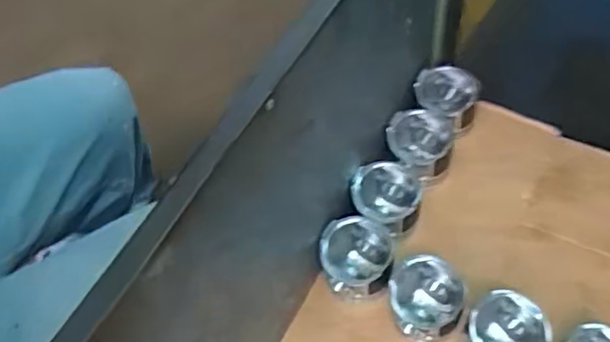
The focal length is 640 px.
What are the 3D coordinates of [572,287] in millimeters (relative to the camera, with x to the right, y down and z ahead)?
(328, 144, 764)

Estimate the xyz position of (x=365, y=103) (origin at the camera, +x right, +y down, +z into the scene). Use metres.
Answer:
(0.068, -0.077, 0.720)

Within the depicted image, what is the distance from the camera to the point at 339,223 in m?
0.746

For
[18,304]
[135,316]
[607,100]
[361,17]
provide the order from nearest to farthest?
[135,316] < [18,304] < [361,17] < [607,100]

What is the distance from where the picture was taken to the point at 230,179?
1.644 ft

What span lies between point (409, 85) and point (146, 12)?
3.665 feet

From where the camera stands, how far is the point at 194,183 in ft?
1.467

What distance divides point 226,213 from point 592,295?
1.606 feet

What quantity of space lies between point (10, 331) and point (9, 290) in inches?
1.97

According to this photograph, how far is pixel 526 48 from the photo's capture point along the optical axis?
1.097 m

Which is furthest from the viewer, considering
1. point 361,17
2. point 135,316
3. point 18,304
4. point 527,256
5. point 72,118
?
point 527,256

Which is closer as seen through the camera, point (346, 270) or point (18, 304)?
point (18, 304)

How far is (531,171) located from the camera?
82.6 cm

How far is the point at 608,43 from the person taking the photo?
3.184 ft

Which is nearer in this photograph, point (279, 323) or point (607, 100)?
point (279, 323)

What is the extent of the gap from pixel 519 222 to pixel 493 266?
0.223ft

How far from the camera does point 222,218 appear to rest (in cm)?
51.6

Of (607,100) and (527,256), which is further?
(607,100)

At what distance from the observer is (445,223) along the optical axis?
2.687ft

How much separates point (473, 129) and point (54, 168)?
1.693 feet

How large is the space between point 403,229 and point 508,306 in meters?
0.150

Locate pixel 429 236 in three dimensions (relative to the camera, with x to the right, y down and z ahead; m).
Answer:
(0.161, 0.084, 0.816)

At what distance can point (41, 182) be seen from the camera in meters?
0.676
